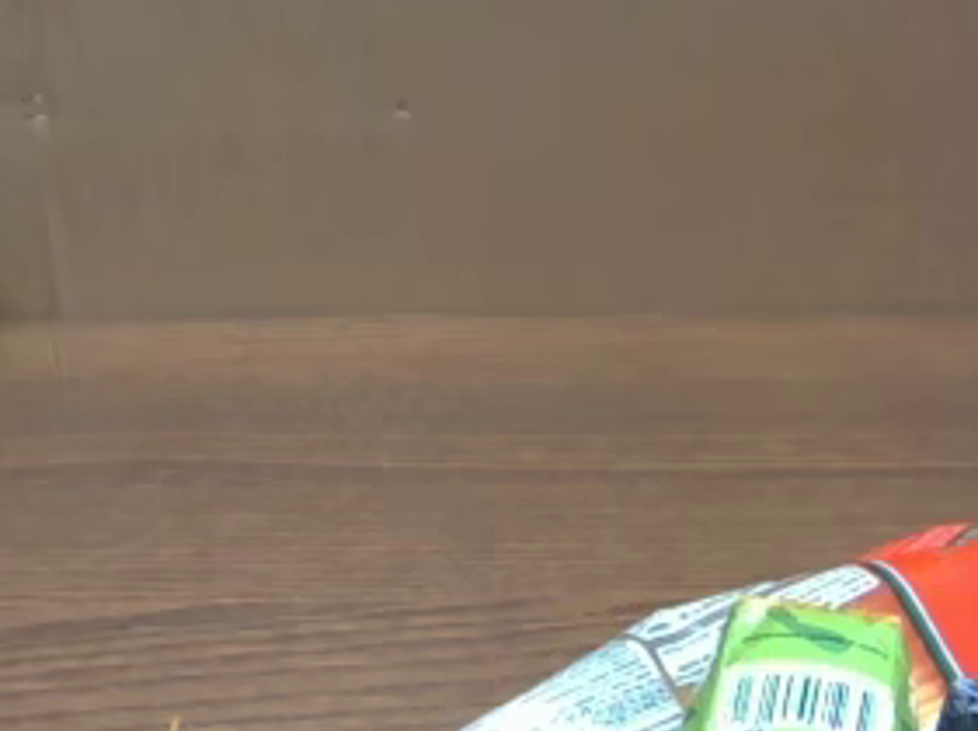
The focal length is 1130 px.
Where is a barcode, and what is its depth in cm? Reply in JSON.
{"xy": [781, 697], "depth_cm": 23.9}
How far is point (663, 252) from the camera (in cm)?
63.7
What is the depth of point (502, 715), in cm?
27.8
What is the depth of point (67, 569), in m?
0.43
